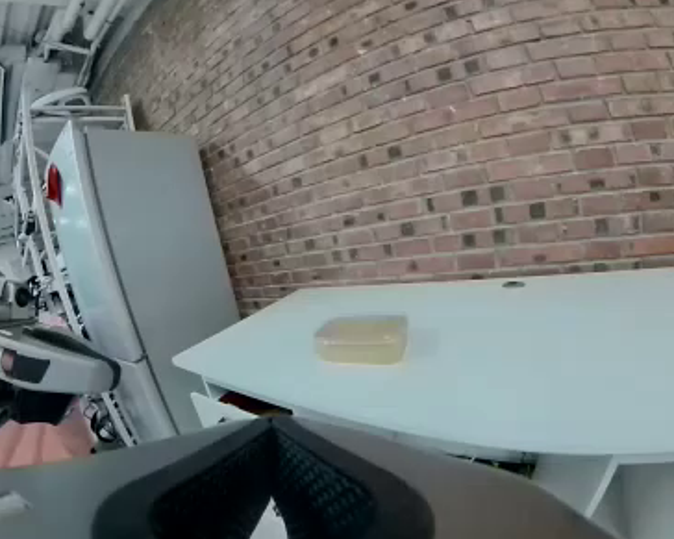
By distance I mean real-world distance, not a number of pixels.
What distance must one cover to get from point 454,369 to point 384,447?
385mm

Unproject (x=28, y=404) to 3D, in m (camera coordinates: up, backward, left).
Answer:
(-0.115, -0.132, 0.254)

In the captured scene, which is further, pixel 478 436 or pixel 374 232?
pixel 374 232

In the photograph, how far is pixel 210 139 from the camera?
1142 mm

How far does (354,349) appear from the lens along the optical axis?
1.557 ft

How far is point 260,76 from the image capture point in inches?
37.43

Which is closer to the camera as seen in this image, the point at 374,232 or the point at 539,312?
the point at 539,312

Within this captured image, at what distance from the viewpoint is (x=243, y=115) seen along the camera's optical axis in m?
1.030

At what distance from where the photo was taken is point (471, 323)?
1.804ft

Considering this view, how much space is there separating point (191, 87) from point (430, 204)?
1220mm

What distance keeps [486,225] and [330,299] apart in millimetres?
513

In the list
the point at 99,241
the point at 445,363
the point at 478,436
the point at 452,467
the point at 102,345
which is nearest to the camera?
the point at 452,467

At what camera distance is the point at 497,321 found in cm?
53.4

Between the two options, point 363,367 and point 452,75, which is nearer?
point 363,367

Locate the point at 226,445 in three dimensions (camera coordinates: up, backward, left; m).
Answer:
(-0.056, -0.073, 0.033)

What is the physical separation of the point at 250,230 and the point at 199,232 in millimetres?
224

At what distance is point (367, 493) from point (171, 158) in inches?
49.24

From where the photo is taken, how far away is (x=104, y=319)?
0.784 meters

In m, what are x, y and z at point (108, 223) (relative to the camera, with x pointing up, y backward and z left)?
(0.164, -0.722, 0.739)

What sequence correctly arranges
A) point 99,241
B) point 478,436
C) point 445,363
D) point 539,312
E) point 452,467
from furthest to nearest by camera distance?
point 99,241 → point 539,312 → point 445,363 → point 478,436 → point 452,467

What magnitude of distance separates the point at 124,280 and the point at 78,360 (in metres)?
0.805

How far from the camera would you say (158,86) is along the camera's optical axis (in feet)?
3.981

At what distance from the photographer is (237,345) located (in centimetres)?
65.6
